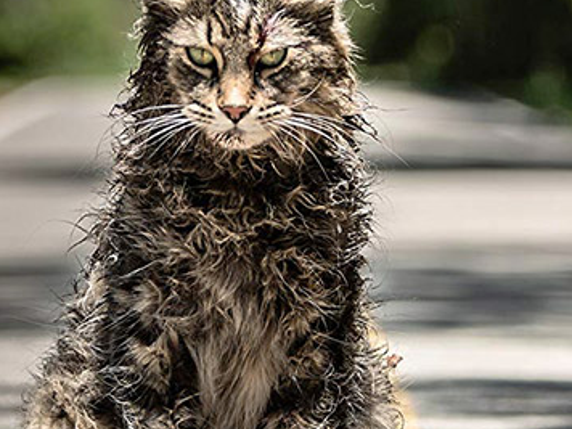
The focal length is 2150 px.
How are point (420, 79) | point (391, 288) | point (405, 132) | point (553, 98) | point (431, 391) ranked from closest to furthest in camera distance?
point (431, 391)
point (391, 288)
point (405, 132)
point (553, 98)
point (420, 79)

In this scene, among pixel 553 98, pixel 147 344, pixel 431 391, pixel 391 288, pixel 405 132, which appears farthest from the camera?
pixel 553 98

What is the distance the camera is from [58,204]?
18901 millimetres

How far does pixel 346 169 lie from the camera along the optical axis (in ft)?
15.9

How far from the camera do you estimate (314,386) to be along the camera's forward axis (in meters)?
4.79

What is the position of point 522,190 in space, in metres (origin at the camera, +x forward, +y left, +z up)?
(20.41, -2.24, 0.23)

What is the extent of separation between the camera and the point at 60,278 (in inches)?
496

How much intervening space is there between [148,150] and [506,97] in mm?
48459

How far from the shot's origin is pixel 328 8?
4.75 m

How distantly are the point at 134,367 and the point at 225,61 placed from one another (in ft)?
2.30

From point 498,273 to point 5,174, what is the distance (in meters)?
11.9

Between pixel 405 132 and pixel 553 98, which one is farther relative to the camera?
pixel 553 98

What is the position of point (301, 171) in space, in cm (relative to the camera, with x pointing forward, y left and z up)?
(478, -3, 10)

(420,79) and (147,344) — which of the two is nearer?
(147,344)

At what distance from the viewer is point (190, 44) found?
15.4ft

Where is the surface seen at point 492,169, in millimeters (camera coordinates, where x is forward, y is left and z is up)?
(24085, -2300, 502)

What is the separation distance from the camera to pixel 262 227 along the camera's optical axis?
4736 mm

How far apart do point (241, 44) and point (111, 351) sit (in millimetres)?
748

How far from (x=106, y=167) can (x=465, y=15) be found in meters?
56.8

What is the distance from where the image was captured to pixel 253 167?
475 cm

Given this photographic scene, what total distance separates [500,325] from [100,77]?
68858 millimetres

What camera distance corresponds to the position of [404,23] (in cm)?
7039

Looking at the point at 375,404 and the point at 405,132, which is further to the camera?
the point at 405,132
